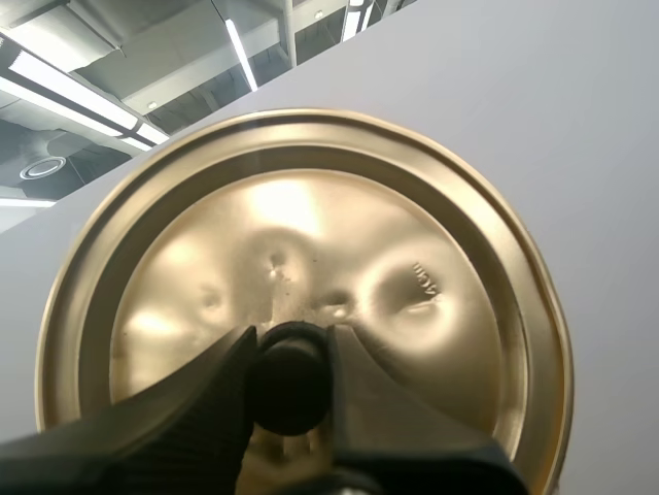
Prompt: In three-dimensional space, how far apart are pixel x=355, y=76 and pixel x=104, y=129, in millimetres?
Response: The distance from pixel x=355, y=76 to pixel x=104, y=129 is 396 millimetres.

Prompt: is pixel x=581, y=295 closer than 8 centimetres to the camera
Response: no

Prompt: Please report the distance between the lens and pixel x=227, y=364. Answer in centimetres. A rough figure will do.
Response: From where the picture was taken, pixel x=227, y=364 is about 10 centimetres away.

